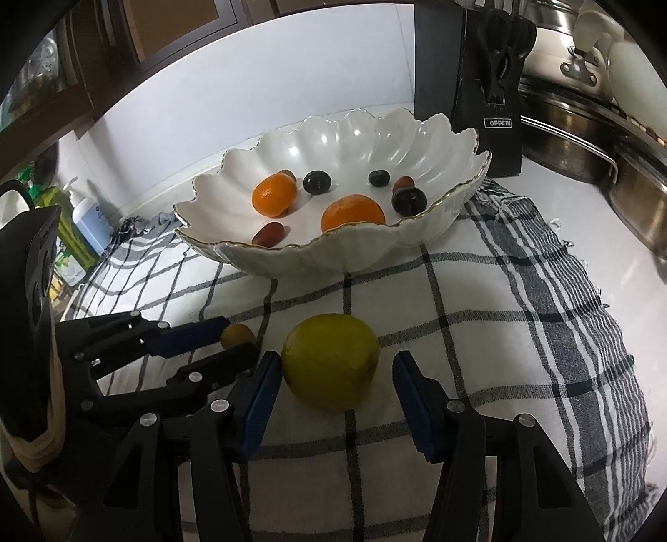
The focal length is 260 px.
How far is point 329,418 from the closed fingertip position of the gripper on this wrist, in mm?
34

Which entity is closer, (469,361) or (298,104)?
(469,361)

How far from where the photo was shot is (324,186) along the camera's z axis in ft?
0.831

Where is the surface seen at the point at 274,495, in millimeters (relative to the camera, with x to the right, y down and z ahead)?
(-33, 109, 99)

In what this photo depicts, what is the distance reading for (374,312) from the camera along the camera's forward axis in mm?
163

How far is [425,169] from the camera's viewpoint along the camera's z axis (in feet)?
0.749

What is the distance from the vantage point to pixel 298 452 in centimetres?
11.4

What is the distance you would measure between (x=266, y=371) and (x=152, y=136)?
439 millimetres

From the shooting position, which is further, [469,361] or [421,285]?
[421,285]

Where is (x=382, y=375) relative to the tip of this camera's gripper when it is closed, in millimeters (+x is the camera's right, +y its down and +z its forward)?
(23, 12, 5)

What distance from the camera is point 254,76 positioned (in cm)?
26.6

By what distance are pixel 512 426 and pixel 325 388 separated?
7.6 centimetres

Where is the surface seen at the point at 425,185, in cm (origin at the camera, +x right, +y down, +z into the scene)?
(8.2, -9.4, 21.6)

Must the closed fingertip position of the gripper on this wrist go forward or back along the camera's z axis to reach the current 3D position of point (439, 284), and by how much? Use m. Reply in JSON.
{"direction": "forward", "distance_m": 0.036}

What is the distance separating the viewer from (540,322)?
126 mm

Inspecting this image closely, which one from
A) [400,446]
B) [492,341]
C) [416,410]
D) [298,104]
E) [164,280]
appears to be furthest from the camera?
[298,104]

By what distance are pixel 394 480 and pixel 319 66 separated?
0.455 meters

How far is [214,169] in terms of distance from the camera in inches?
13.76

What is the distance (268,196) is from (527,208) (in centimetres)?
25.0

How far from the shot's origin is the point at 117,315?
0.126 m

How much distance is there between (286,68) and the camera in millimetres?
267

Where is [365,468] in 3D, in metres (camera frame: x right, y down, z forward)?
(0.014, 0.089, 0.102)

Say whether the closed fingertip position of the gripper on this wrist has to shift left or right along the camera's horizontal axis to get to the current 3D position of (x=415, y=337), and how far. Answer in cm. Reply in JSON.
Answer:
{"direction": "right", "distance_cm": 4.5}

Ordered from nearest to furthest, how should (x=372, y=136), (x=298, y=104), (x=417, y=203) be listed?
(x=417, y=203) < (x=372, y=136) < (x=298, y=104)

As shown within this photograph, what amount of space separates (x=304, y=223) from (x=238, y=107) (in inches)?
9.97

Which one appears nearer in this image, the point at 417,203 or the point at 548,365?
the point at 548,365

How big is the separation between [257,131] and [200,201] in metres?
0.195
